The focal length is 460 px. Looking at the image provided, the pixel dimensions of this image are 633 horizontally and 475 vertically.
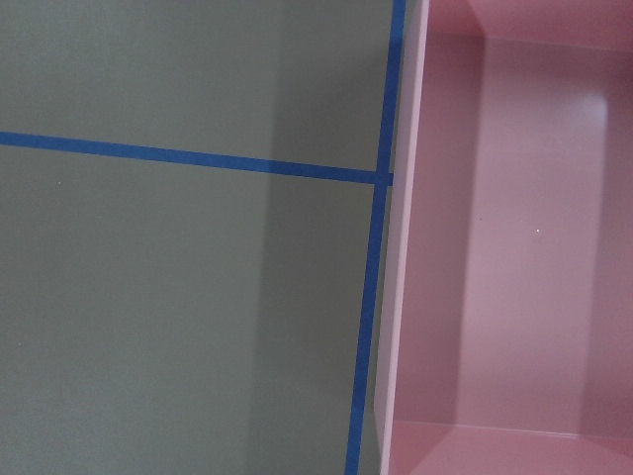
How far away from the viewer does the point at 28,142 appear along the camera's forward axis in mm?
352

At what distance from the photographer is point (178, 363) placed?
0.354 meters

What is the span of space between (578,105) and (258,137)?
9.77 inches

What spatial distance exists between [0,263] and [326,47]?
0.987ft

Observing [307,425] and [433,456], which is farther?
[307,425]

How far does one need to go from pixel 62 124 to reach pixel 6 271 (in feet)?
0.398

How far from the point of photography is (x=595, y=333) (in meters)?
0.356

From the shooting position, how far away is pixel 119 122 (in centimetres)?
35.3

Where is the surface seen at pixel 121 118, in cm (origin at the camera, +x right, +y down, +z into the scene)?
(-15.0, -9.4, 35.3)

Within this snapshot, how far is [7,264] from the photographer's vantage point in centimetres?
35.2

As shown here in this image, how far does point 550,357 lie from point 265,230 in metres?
0.241

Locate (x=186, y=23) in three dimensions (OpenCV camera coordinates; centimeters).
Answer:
(-10.0, -16.7, 35.4)

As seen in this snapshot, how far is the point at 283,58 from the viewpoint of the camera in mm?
354

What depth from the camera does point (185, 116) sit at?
0.354 m

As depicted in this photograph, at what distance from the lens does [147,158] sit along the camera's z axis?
0.354m

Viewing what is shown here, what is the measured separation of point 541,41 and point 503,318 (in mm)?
215

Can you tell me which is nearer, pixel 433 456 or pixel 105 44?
pixel 433 456

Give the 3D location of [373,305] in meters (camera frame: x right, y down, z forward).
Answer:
(0.044, 0.050, 0.356)

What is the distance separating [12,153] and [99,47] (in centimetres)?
10.5

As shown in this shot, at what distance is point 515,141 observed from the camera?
1.164 ft

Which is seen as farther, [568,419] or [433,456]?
[568,419]
